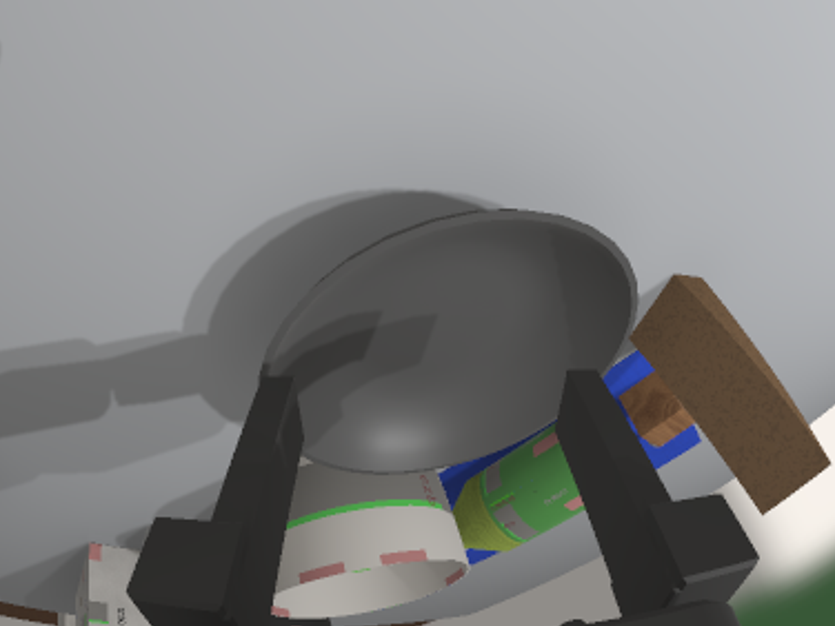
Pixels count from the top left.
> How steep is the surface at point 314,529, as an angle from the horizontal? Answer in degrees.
Approximately 89 degrees.
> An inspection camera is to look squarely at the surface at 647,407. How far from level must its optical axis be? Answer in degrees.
Approximately 0 degrees.
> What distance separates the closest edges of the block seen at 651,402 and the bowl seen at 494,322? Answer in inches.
Approximately 4 inches.
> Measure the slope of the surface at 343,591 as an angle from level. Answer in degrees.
Approximately 89 degrees.
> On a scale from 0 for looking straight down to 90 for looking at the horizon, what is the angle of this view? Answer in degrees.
Approximately 48 degrees.
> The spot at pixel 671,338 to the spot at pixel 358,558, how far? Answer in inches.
Approximately 7 inches.
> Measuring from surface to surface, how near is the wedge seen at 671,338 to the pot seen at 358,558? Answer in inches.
Approximately 5 inches.
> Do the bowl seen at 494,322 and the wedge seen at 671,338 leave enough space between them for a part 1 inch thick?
Yep.
